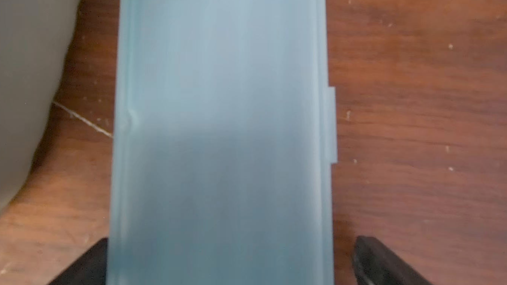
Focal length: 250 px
Query: I need to know whether the blue case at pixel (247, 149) is less than 0.02 metres from the hand's fingertips. True or false?
Result: false
